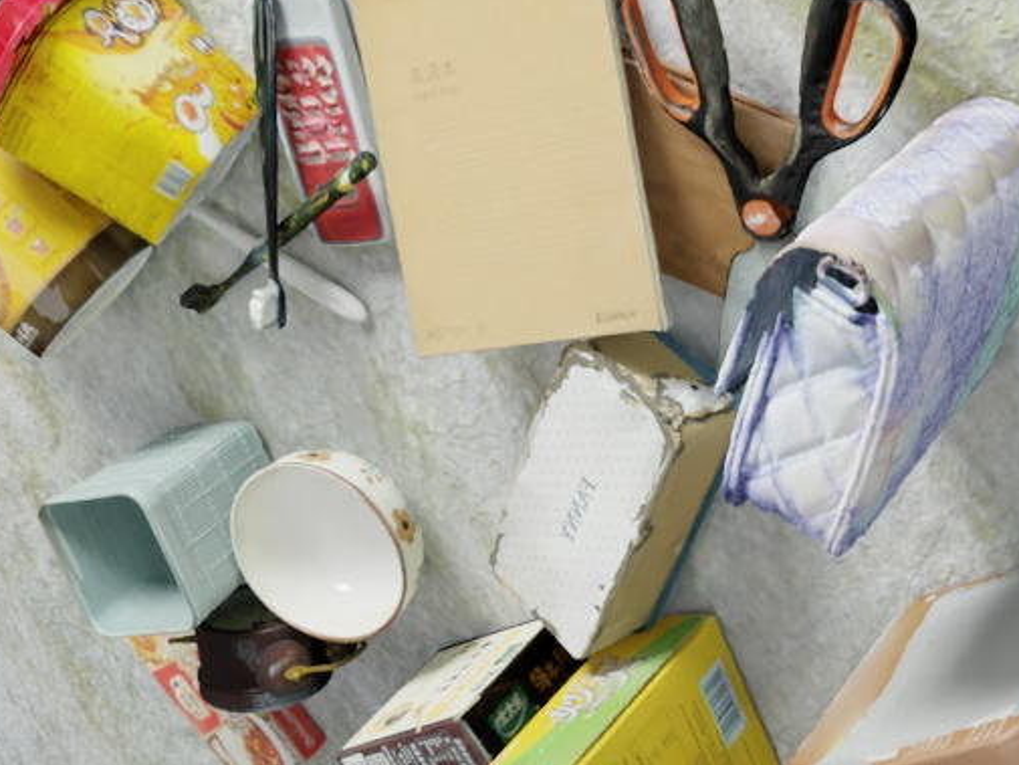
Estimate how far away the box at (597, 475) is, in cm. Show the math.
Opposite edges: (674, 349), (548, 628)
True size: about 15.6 cm
Apparent size = sqrt((674 - 548)^2 + (628 - 349)^2) = 306 px
Focal length: about 1850 px
Depth = focal length * true size / apparent size = 1850 * 15.6 / 306 = 94.3 cm
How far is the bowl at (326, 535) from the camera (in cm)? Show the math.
Opposite edges: (231, 544), (423, 544)
True size: about 11.0 cm
Apparent size = 423 - 231 = 192 px
Depth = focal length * true size / apparent size = 1850 * 11.0 / 192 = 106.0 cm
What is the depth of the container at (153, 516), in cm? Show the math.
Opposite edges: (59, 559), (269, 453)
True size: about 13.8 cm
Apparent size = sqrt((269 - 59)^2 + (559 - 453)^2) = 235 px
Depth = focal length * true size / apparent size = 1850 * 13.8 / 235 = 108.6 cm
